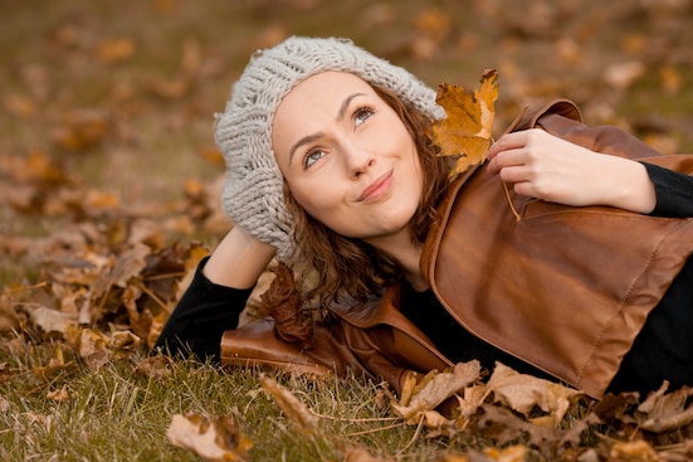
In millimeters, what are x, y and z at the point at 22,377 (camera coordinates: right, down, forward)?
(-1022, 460, 2599)

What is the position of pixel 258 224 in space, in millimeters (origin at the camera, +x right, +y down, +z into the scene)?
(-275, -20, 2591)

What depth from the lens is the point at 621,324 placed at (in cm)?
208

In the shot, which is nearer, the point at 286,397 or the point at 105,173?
the point at 286,397

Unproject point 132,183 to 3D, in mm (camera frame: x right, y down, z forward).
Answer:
(-1273, -285, 4932)

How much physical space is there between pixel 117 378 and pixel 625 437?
4.72ft

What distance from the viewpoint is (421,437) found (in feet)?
6.99

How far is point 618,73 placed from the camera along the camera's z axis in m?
5.57

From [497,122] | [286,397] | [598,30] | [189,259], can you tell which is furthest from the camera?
[598,30]

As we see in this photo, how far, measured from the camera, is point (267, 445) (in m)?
2.06

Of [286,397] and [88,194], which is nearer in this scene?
[286,397]

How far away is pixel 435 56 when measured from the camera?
6754 mm

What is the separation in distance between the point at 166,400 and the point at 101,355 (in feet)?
1.33

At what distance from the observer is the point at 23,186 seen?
4.97 m

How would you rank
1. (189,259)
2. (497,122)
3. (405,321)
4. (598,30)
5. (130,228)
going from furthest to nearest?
1. (598,30)
2. (497,122)
3. (130,228)
4. (189,259)
5. (405,321)

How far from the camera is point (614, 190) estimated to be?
85.4 inches

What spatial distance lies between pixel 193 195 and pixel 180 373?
1.72 m

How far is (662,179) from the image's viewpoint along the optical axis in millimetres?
2201

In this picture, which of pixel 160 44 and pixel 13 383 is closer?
pixel 13 383

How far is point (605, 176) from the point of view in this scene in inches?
85.1

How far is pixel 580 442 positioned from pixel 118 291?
1808 millimetres

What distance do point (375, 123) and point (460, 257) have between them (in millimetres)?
452

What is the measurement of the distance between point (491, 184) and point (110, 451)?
1252mm
